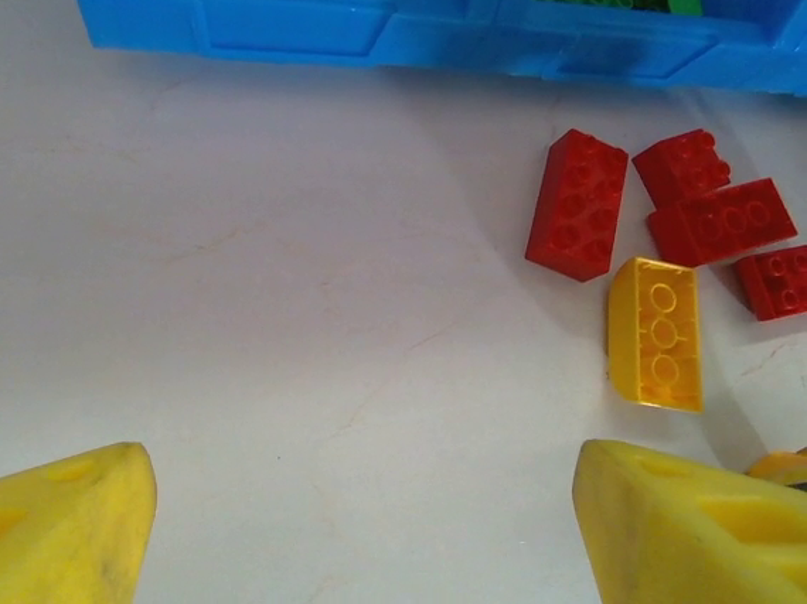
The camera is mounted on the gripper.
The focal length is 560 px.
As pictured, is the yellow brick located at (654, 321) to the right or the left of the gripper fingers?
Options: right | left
right
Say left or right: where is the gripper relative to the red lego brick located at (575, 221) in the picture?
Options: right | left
left
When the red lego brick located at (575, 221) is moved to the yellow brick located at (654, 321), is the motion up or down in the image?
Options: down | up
down
